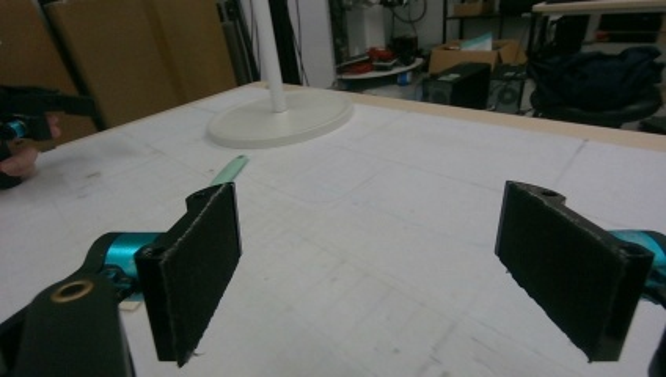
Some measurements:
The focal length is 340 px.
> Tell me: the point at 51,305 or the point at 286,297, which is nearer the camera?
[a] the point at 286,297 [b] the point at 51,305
b
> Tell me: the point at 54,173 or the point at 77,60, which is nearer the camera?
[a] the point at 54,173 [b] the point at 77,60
a
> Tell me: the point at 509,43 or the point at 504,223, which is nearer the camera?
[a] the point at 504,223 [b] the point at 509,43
a
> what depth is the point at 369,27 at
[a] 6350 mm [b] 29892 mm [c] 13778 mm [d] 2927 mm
d
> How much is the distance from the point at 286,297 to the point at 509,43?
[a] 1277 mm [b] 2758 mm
b
